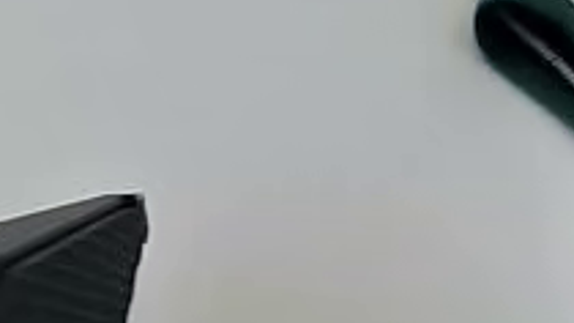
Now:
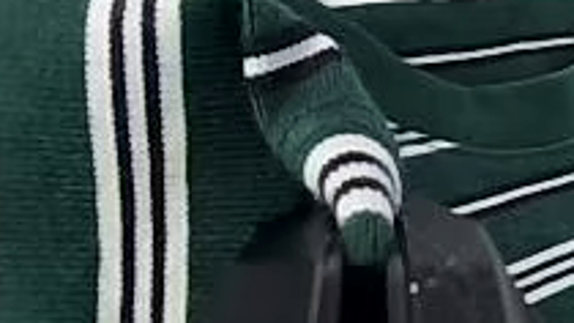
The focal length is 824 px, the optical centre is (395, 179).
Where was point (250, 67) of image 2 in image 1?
moved
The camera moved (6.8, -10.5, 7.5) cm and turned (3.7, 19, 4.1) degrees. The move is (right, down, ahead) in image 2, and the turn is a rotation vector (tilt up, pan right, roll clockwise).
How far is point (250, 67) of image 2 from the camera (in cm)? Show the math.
Match in image 1: it moved, so can't triangulate
Depth by eye ≈ 10.1 cm
